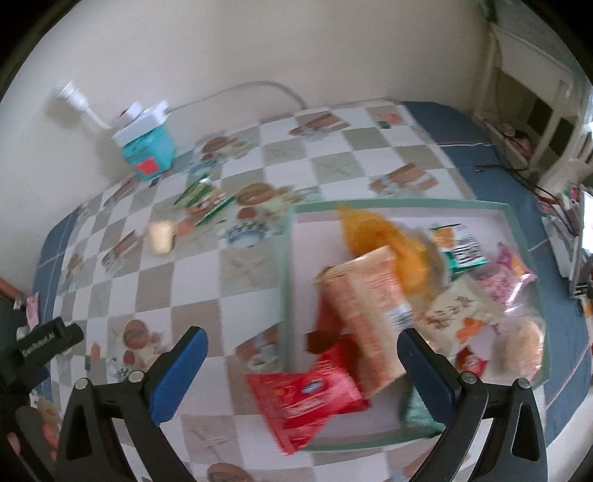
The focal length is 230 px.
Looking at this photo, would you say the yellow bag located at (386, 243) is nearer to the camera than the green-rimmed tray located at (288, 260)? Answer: yes
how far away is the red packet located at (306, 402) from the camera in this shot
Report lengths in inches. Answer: 5.2 inches
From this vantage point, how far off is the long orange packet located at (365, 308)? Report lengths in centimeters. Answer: 14.5 centimeters
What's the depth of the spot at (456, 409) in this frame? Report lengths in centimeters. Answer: 5.1 centimeters
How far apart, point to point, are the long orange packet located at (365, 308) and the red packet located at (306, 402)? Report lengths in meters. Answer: 0.076 meters
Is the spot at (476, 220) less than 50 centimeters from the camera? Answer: yes
